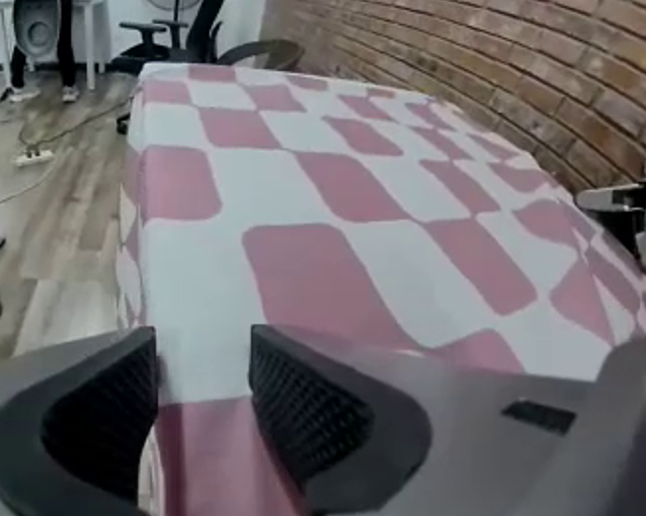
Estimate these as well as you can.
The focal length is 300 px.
From the camera's viewpoint, is the spot at (12, 248) closer in than the spot at (99, 40)? Reply YES or NO. -> YES
how far away is the spot at (285, 68) from the camera in this shot
[inches] -> 43.5 in
How far into the scene is the spot at (127, 103), counting from the camera, in inches? -> 63.5 in
